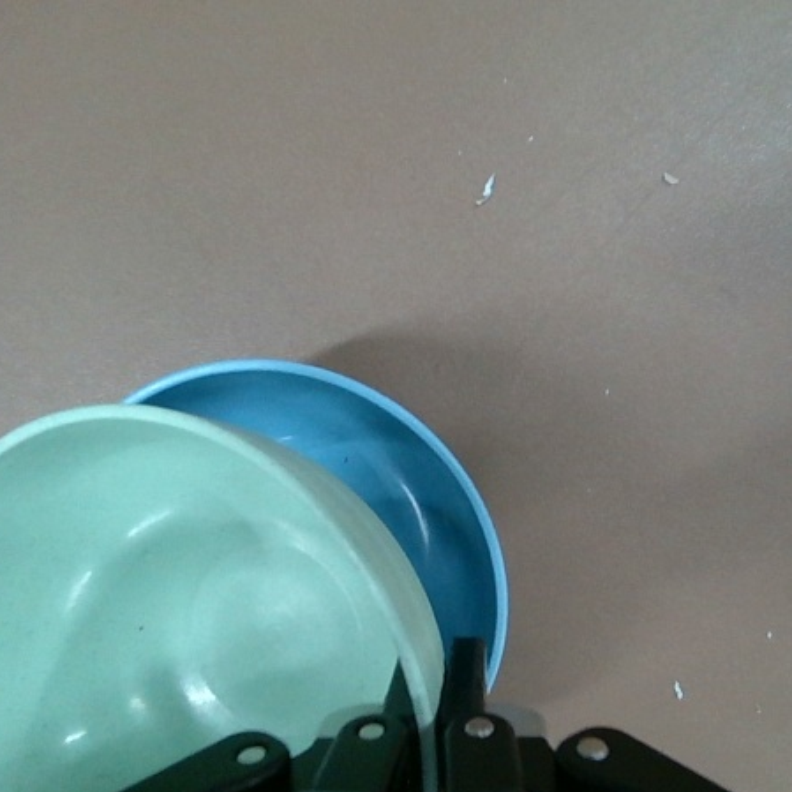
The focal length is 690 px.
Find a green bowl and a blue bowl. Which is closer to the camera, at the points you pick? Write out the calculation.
Green bowl: at (147, 598), depth ≈ 19.0 cm
Blue bowl: at (396, 493), depth ≈ 22.4 cm
Comparison: 19.0 < 22.4
Answer: green bowl
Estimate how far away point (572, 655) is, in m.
0.238
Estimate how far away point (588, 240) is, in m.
0.218
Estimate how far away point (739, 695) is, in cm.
23.6
